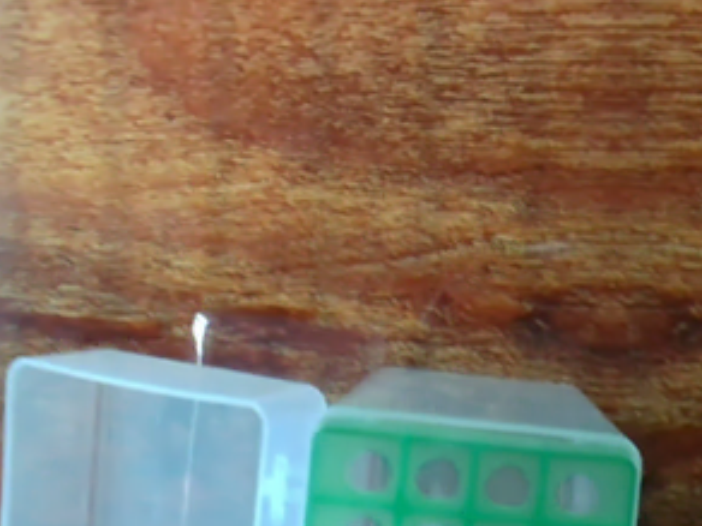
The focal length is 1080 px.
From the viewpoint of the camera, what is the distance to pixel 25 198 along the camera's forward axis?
42.6 centimetres

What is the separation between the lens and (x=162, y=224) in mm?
419

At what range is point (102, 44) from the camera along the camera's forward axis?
420 mm

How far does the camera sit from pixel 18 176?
42.6 centimetres

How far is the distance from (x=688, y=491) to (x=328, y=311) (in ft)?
0.495

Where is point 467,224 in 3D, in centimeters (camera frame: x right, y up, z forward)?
(4.4, 1.4, 40.4)

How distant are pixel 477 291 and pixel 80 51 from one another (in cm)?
17.5

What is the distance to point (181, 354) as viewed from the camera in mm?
420

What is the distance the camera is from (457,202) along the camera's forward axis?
40.4cm

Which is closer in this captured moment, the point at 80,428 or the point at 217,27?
the point at 80,428

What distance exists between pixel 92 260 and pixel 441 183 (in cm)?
13.5

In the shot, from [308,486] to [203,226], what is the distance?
163mm

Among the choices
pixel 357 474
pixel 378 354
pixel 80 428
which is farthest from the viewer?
pixel 378 354

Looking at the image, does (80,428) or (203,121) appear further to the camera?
(203,121)

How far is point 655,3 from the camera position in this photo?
39.3cm

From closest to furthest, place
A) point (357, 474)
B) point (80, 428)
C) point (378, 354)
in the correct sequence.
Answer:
point (357, 474)
point (80, 428)
point (378, 354)

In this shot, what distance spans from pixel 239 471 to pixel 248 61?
0.155 m

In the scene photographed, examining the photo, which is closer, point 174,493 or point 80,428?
point 80,428

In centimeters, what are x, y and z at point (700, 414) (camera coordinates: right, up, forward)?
(13.0, -5.6, 39.5)

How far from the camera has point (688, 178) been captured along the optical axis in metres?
0.393

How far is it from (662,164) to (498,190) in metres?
0.061

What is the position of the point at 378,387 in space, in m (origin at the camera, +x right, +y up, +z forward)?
(0.009, -0.041, 0.353)

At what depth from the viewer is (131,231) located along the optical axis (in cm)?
42.1
